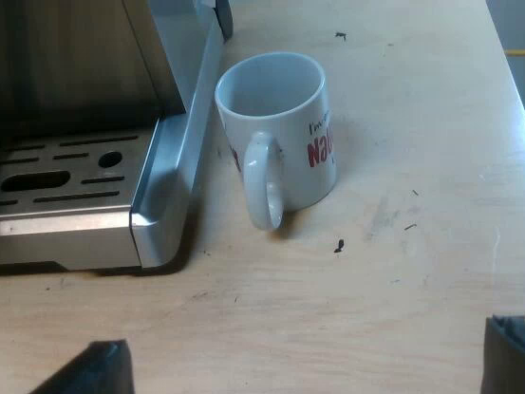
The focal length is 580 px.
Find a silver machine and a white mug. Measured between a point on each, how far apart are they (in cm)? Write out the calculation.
Silver machine: at (164, 204), depth: about 41.9 cm
White mug: at (286, 142), depth: about 41.3 cm
Difference across the image: about 9.8 cm
Depth difference = 41.9 - 41.3 = 0.6 cm
Distance = sqrt(difference across the image^2 + depth difference^2) = sqrt(9.8^2 + 0.6^2) = 9.8 cm
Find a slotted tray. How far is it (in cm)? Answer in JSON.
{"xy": [60, 180], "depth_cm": 44.8}
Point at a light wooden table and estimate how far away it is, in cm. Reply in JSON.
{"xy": [364, 313], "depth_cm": 39.5}
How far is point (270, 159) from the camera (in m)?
0.399
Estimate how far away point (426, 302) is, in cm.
39.3
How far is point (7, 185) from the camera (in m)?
0.454
